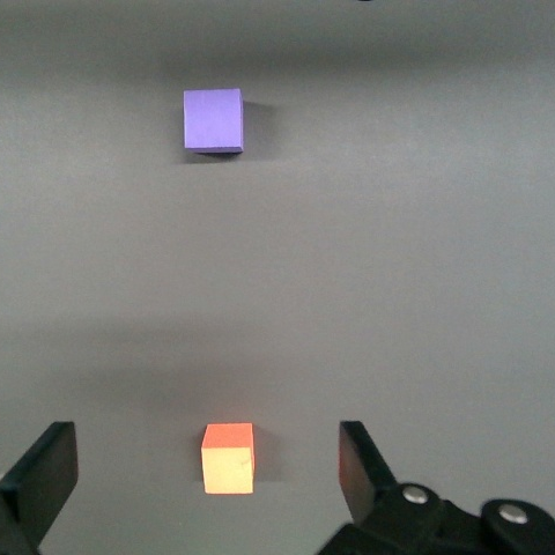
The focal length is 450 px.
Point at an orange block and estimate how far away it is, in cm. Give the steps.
Pixel: (227, 458)
Endpoints: (227, 423), (227, 494)
Size in the image = 494 - 423 = 71 px
Physical size ~ 8.5 cm
Distance = focal length * physical size / size in the image = 450 * 8.5 / 71 = 53.9 cm
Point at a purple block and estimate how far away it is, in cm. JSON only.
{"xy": [214, 118], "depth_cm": 48.3}
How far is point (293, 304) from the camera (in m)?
0.567
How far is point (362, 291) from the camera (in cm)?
55.8
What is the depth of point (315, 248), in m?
0.554
